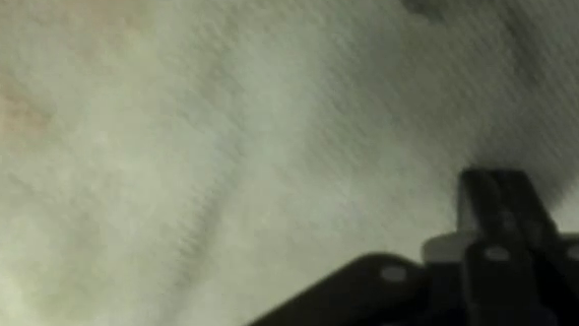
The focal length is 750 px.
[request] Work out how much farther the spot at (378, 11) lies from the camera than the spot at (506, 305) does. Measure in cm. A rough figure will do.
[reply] 4
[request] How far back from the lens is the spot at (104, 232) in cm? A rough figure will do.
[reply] 16
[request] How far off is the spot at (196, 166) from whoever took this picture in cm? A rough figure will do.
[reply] 16
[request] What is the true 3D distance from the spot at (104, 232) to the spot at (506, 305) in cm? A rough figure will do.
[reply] 9
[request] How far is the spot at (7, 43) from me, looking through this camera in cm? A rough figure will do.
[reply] 14
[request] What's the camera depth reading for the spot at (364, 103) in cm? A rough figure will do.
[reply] 15
